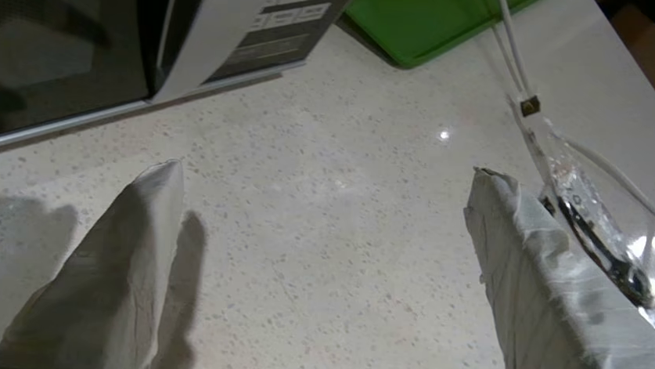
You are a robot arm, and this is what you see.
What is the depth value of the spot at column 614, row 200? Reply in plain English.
From where the picture was taken, the spot at column 614, row 200 is about 54.8 cm away.

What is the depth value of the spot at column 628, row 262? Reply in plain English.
From where the picture was taken, the spot at column 628, row 262 is about 51.1 cm away.

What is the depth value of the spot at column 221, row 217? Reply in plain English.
From where the picture was taken, the spot at column 221, row 217 is about 31.0 cm away.

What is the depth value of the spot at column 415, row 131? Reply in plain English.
From where the picture was taken, the spot at column 415, row 131 is about 43.7 cm away.

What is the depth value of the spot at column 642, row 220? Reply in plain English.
From where the picture was taken, the spot at column 642, row 220 is about 56.0 cm away.

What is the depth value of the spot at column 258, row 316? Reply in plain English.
From where the picture was taken, the spot at column 258, row 316 is about 30.3 cm away.

